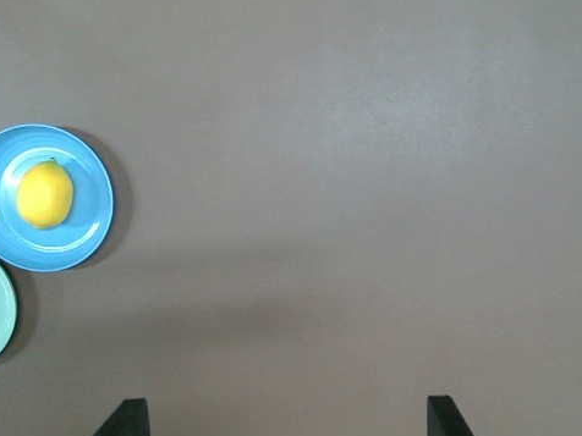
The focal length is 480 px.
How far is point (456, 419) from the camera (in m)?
0.130
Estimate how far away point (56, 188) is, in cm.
59.6
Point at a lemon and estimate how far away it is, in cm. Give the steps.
Position in the image: (44, 196)
Edges: (23, 218), (66, 175)
Size in pixels = sqrt((66 - 23)^2 + (218 - 175)^2) = 61 px
Actual size ≈ 7.5 cm
Depth = focal length * actual size / size in pixels = 480 * 7.5 / 61 = 59.0 cm
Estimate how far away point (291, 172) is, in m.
0.648
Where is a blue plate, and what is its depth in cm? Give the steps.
Position in the image: (15, 149)
Edges: (39, 125), (39, 270)
Size in pixels = 270 - 125 = 145 px
Actual size ≈ 19.5 cm
Depth = focal length * actual size / size in pixels = 480 * 19.5 / 145 = 64.6 cm
